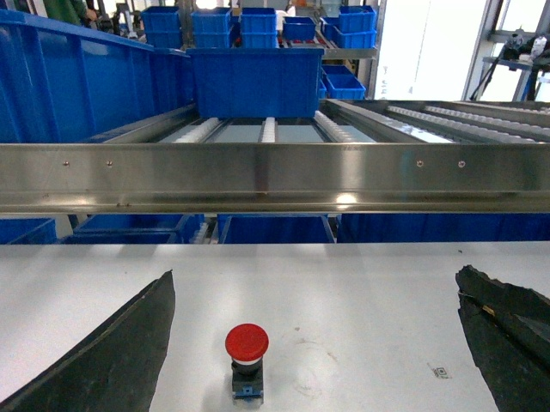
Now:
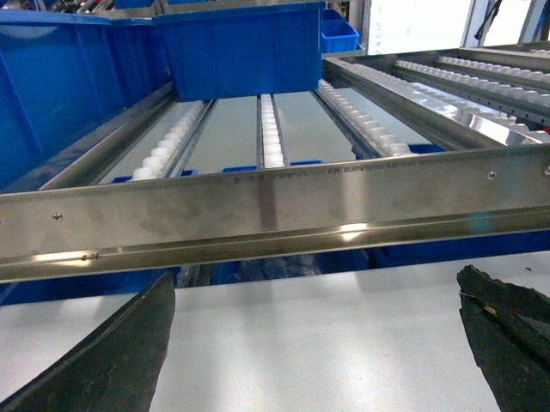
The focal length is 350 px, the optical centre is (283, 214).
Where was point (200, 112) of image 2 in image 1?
[215, 126]
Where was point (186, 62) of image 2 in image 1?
[209, 86]
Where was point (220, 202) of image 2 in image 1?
[225, 164]
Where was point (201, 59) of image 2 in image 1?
[221, 85]
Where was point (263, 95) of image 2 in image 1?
[268, 118]
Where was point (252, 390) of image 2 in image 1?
[233, 306]
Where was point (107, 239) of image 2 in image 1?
[141, 185]
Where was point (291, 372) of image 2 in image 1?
[264, 298]
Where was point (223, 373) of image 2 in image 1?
[213, 295]
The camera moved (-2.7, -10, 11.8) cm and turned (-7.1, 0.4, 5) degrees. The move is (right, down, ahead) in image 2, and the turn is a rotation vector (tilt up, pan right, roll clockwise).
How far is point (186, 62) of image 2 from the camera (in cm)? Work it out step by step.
Match in image 1: (209, 86)
Lens distortion: small
With the camera's turn undone = (209, 86) rotated by (7.1, -0.4, -5) degrees = (189, 42)
Disparity in y = 42 - 62 = -20 px
Pixels from centre = 42 - 214 = -172 px
Depth = (focal length * move down - pixels from centre * move ahead) / disparity = (350 * (-10) - (-172) * 11.8) / (-20) = (-3500 - (-2029.6)) / (-20) = -1470.4 / (-20) = 73.5 cm
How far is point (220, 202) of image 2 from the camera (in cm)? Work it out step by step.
Match in image 1: (225, 164)
Lens distortion: small
With the camera's turn undone = (225, 164) rotated by (7.1, -0.4, -5) degrees = (215, 124)
Disparity in y = 124 - 202 = -78 px
Pixels from centre = 124 - 214 = -90 px
Depth = (focal length * move down - pixels from centre * move ahead) / disparity = (350 * (-10) - (-90) * 11.8) / (-78) = (-3500 - (-1062)) / (-78) = -2438 / (-78) = 31.3 cm
